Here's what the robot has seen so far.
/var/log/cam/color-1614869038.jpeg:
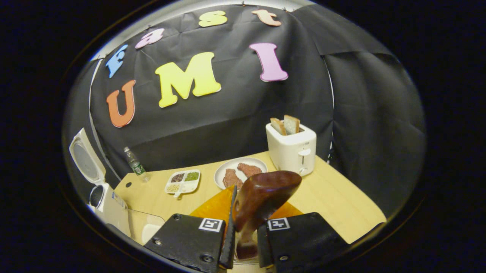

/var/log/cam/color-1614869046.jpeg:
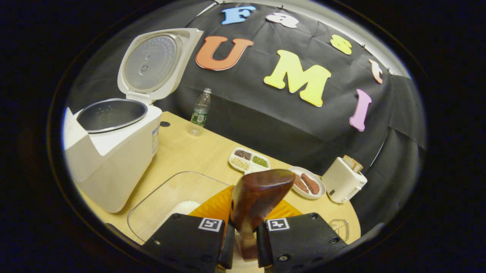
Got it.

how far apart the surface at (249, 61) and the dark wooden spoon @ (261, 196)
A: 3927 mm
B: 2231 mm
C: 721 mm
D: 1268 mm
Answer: C
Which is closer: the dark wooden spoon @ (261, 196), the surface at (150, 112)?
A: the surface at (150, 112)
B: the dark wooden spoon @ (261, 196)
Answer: B
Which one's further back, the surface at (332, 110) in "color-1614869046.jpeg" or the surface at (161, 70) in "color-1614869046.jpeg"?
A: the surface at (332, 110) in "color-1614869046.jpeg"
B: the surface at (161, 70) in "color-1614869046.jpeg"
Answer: A
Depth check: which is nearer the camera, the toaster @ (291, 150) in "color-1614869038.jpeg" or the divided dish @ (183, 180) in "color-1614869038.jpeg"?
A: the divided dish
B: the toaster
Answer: B
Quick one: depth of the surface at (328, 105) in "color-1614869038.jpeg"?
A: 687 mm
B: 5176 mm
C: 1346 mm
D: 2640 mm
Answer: A
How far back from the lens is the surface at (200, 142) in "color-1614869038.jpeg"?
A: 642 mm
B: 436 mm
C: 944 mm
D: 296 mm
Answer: A
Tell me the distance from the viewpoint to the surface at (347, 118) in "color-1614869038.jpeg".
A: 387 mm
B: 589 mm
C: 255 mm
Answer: B
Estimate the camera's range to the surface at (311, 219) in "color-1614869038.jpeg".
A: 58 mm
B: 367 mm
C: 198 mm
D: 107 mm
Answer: A
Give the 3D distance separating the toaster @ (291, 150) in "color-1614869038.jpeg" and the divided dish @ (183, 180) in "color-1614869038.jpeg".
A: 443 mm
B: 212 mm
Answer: A
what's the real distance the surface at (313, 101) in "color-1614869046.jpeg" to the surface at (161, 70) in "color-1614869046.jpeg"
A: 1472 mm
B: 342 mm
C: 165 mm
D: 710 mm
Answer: D
